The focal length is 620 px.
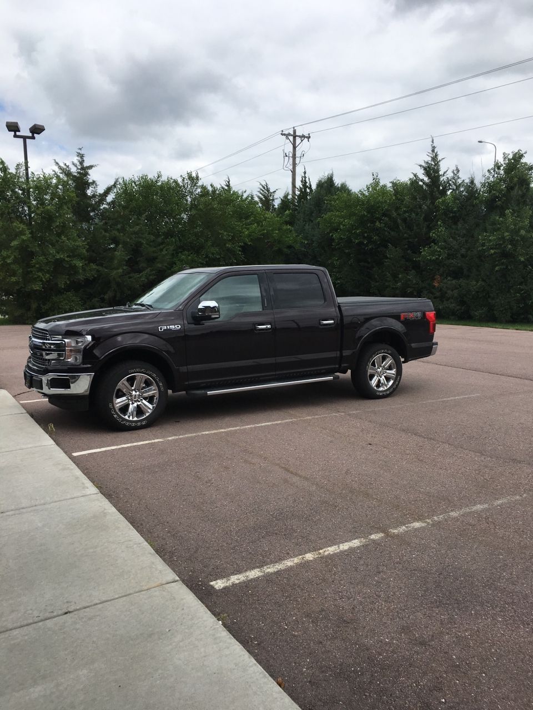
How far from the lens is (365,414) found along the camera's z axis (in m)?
8.06

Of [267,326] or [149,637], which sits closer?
[149,637]

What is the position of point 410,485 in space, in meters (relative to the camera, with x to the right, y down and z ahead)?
(1.23, 1.11, 5.29)

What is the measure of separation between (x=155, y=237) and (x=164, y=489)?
3013 cm

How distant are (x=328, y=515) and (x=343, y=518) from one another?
12 centimetres

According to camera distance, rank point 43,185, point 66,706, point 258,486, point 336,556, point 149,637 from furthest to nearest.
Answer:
point 43,185 > point 258,486 > point 336,556 > point 149,637 > point 66,706

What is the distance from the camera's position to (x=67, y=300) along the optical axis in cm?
2733

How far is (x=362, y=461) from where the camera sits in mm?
5977

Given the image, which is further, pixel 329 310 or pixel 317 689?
pixel 329 310

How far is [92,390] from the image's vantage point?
7172mm

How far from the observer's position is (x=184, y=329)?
7.52 meters

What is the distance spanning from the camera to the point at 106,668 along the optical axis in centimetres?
279

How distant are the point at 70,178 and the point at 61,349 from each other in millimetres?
27264

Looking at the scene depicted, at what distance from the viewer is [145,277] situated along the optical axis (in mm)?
31328

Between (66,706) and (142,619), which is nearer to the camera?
(66,706)

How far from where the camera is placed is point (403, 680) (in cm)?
279

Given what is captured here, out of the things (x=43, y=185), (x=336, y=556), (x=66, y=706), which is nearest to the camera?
(x=66, y=706)

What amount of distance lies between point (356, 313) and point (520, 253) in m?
17.1

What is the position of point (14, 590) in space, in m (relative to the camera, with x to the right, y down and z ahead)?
(-1.42, 1.33, 3.51)

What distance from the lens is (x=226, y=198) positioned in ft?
118

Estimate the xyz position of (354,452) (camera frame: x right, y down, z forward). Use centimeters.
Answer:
(89, 99, 627)

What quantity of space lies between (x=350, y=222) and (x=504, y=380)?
2372 centimetres

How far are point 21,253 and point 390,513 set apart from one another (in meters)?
24.3
